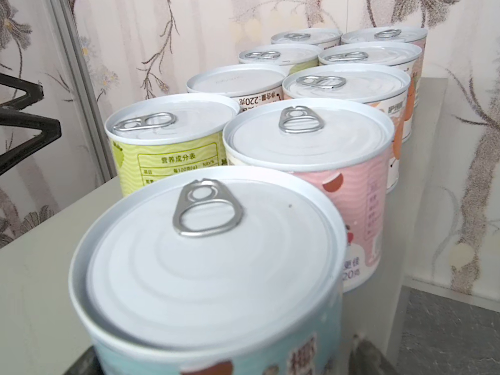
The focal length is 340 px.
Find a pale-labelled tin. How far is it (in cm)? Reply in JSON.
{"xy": [164, 133], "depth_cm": 17.6}
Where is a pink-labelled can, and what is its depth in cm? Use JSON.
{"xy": [322, 139], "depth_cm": 14.8}
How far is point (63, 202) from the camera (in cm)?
83.9
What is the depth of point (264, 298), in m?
0.08
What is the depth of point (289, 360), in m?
0.07
